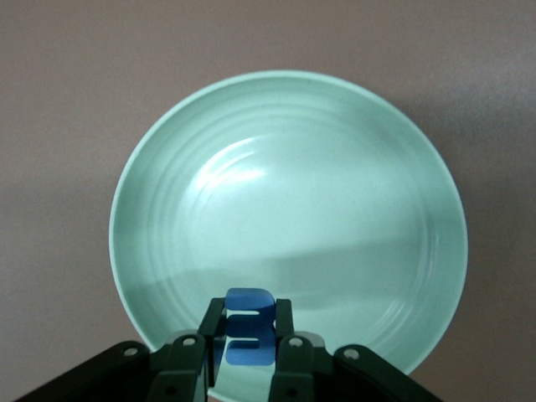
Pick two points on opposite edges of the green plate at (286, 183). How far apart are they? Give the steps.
True size ≈ 19.2 cm
Opposite edges: (114, 199), (466, 232)
Size in the image = √((466 - 114)² + (232 - 199)²) = 354 px
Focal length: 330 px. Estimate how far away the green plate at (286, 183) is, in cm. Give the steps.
Distance from the camera = focal length · true size / size in the image = 330 · 19.2 / 354 = 17.9 cm
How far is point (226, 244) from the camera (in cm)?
20.6
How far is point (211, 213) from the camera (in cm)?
20.4
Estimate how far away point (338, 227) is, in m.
0.196
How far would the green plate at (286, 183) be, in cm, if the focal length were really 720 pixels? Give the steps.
Distance from the camera = focal length · true size / size in the image = 720 · 19.2 / 354 = 39.1 cm
